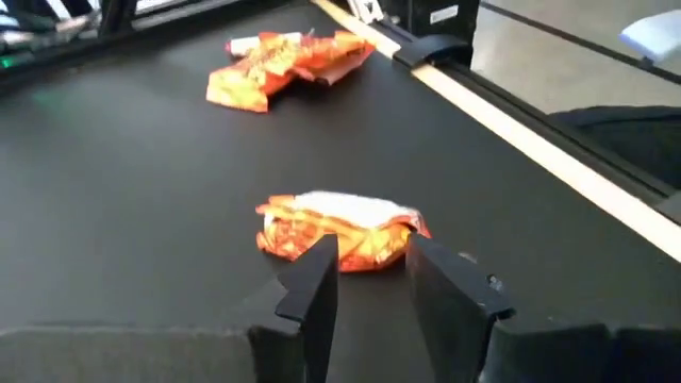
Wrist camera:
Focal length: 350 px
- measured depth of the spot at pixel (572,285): 5.1 in
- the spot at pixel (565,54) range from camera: 70.0 in
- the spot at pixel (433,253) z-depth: 3.5 in
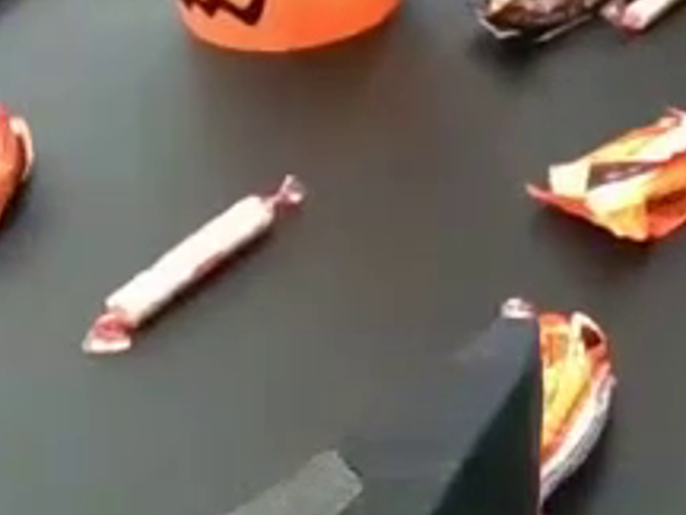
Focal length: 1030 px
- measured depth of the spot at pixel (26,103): 19.6 in
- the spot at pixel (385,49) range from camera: 19.2 in
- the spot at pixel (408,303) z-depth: 13.9 in
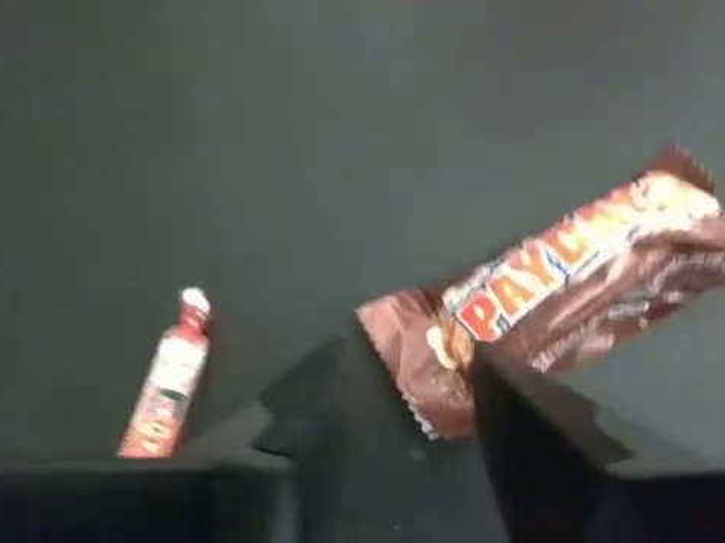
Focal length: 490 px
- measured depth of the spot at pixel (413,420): 5.3 in
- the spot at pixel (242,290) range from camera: 5.9 in
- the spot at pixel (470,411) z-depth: 4.7 in
